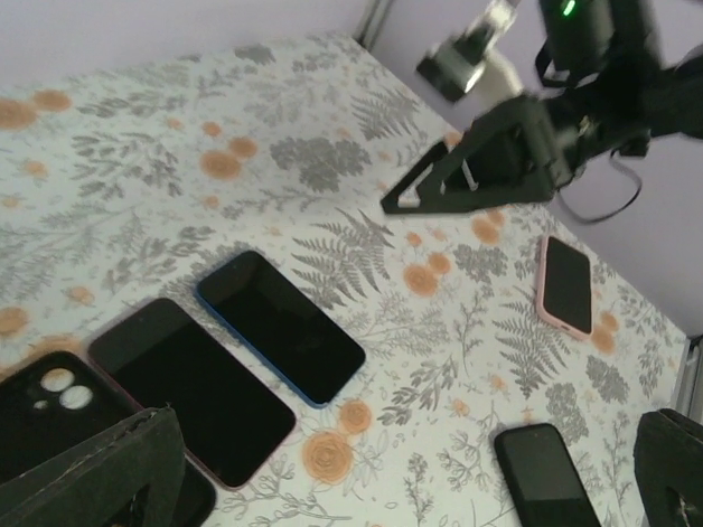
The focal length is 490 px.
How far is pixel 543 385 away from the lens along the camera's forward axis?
49.4cm

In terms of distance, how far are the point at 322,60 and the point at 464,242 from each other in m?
0.343

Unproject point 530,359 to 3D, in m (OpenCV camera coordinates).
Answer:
(0.194, 0.104, 0.508)

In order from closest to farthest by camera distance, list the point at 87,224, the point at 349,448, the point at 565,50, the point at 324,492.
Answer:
1. the point at 565,50
2. the point at 324,492
3. the point at 349,448
4. the point at 87,224

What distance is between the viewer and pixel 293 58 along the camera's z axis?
67.8 cm

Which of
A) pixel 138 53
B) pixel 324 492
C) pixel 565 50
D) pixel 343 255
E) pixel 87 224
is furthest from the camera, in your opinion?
pixel 138 53

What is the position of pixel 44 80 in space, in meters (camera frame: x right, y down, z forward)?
(-0.293, -0.176, 0.492)

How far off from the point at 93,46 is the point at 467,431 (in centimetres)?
51.8

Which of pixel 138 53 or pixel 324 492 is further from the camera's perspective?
pixel 138 53

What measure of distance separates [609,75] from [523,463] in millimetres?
326

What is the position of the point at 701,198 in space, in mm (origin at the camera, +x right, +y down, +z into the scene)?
(478, -89, 612)

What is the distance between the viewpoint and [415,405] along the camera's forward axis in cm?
42.6

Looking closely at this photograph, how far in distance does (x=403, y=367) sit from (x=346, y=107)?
375 mm

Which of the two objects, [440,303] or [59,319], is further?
[440,303]

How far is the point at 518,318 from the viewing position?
0.539 m

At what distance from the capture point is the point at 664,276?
689 millimetres

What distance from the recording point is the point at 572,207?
726 millimetres

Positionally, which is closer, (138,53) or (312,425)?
(312,425)

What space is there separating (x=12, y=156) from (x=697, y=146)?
755 mm

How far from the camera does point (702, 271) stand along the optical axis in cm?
65.2

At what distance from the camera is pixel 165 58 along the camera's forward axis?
1.885ft

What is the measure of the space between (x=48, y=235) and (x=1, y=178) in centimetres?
6.6

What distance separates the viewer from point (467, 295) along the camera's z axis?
53.0 cm
